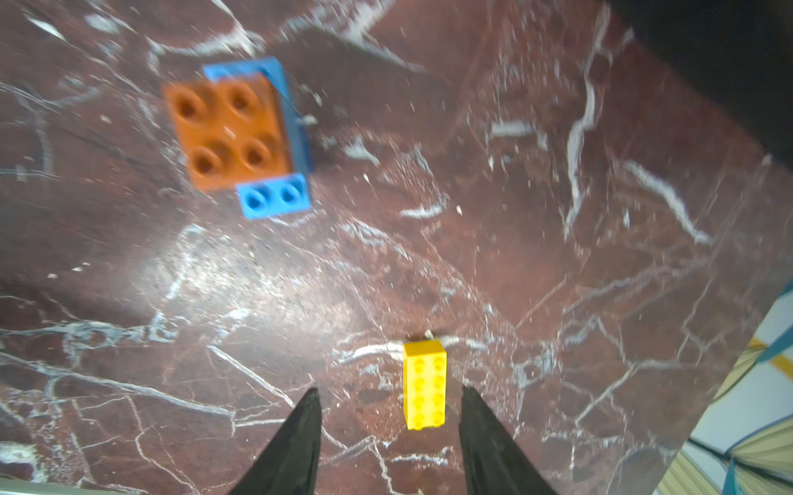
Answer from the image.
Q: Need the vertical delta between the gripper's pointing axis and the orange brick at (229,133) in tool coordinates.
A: 7.7 cm up
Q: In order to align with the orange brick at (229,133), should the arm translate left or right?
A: left
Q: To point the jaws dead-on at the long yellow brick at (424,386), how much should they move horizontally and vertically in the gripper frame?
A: 2.7 cm to the right, then 10.8 cm down
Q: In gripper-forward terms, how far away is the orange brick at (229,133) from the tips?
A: about 3.6 cm
